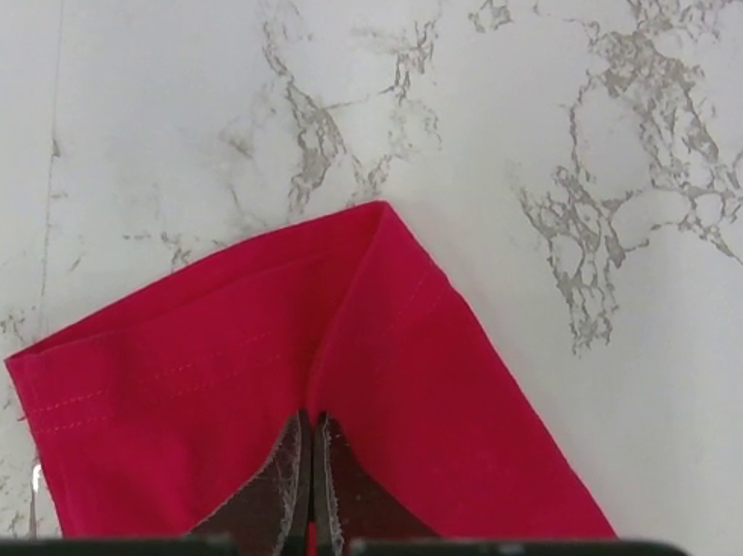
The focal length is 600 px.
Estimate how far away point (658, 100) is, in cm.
17.0
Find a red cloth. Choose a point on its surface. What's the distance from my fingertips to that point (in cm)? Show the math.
Where the fingertips would meet: pixel (314, 432), depth ≈ 14.9 cm
Red cloth: pixel (158, 402), depth ≈ 15.1 cm
Ahead = object depth − fingertip depth = 15.1 − 14.9 = 0.2 cm
Right of the fingertips ≈ -4.0 cm
Down from the fingertips ≈ -0.7 cm
Straight-line distance = √(ahead² + right² + down²) = √(0.2² + (-4.0)² + (-0.7)²) = 4.1 cm
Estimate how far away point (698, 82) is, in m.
0.171
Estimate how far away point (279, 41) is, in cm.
16.5
